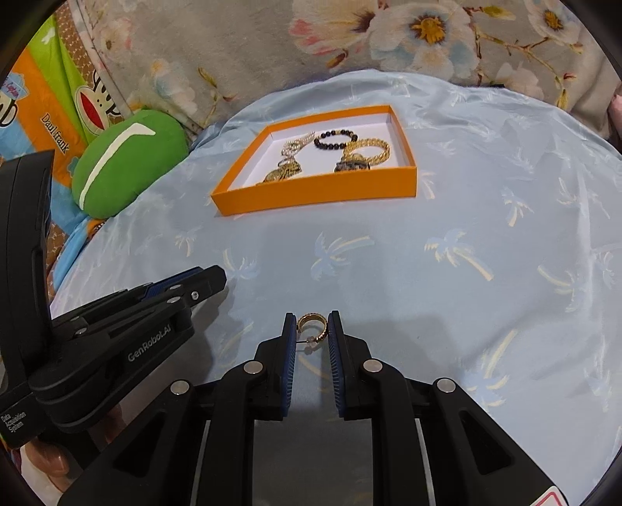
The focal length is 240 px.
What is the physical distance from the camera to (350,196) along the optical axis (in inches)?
8.33

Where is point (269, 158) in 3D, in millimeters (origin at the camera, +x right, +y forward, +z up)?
(-63, 330, 152)

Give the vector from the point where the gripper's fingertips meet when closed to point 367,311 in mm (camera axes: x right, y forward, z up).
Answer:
(32, 12, 7)

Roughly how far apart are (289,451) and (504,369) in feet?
0.40

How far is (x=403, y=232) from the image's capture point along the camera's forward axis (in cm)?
17.4

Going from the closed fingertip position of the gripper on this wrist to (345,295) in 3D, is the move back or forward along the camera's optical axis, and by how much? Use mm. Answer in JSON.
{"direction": "forward", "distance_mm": 24}

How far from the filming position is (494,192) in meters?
0.17

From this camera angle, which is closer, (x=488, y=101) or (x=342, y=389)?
(x=342, y=389)

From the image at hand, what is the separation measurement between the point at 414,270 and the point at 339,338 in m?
0.08

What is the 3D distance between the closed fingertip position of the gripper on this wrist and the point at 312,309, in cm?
2.4

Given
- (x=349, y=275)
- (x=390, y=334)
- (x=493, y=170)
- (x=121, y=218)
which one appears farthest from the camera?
(x=121, y=218)

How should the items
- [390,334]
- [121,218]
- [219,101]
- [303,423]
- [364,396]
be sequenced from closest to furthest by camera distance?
[364,396]
[303,423]
[390,334]
[121,218]
[219,101]

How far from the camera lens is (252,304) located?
0.17 metres

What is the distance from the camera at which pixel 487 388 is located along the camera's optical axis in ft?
0.29

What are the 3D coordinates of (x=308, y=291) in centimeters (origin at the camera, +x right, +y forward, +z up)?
(-0.2, 16.2, -2.0)

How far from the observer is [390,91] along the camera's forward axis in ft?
1.02

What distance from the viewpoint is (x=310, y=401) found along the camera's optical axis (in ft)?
0.37

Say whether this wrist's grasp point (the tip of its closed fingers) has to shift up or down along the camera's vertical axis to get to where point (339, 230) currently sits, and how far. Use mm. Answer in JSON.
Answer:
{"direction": "up", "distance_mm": 62}

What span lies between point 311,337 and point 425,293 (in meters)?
0.07

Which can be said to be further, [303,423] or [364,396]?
[303,423]

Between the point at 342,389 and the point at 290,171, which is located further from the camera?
the point at 290,171

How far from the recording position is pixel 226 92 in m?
0.43

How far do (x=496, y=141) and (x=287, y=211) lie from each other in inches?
11.71

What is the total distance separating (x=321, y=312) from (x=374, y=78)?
0.39 m

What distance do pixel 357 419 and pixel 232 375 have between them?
44 millimetres

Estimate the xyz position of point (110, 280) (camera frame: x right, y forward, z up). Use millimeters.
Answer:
(-284, 249, -26)

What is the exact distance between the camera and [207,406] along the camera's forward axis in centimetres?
6.3
